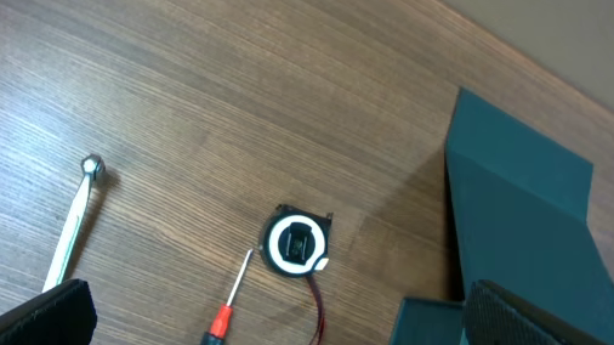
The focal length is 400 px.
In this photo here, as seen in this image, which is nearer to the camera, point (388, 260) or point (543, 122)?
point (388, 260)

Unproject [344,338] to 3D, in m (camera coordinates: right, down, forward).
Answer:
(0.031, 0.143, 0.348)

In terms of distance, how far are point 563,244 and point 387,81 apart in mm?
244

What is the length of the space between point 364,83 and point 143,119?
0.221 metres

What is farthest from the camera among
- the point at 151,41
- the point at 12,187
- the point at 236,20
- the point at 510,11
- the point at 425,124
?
the point at 510,11

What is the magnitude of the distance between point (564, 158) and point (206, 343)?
45.1 cm

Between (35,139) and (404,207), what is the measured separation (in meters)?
0.331

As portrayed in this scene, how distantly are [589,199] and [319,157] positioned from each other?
0.342 metres

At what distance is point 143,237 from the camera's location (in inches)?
12.14

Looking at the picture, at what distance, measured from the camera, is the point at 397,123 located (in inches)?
16.31

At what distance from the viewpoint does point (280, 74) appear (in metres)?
0.380

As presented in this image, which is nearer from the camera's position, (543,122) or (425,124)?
(425,124)

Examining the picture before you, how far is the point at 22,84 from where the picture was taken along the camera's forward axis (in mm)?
299

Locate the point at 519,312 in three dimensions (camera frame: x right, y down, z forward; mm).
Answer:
(41, 27, 79)

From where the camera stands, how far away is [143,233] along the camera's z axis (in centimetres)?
30.9

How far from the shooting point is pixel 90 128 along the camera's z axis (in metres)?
0.310

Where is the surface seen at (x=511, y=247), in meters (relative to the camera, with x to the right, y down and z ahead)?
(0.182, 0.067, 0.365)

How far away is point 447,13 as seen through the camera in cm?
47.2

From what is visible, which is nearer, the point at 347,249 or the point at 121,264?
the point at 121,264

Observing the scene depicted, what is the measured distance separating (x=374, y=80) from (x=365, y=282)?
203mm

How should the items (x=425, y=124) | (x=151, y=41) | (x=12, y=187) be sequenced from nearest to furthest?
(x=12, y=187)
(x=151, y=41)
(x=425, y=124)

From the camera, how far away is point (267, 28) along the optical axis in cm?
38.6

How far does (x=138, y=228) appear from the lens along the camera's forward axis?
0.308 meters
